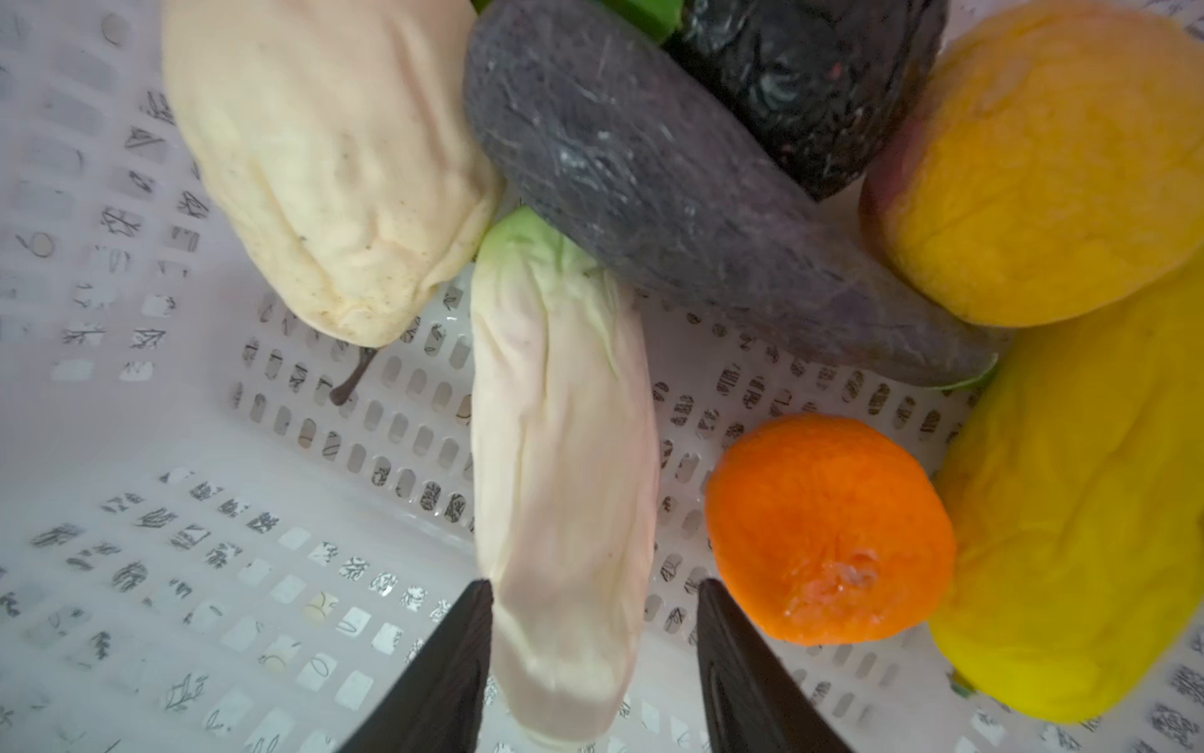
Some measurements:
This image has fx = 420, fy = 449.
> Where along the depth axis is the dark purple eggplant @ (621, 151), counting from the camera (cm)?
7.8
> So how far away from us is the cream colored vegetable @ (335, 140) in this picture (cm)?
7.9
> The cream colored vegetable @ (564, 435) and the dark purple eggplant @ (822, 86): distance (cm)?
8.4
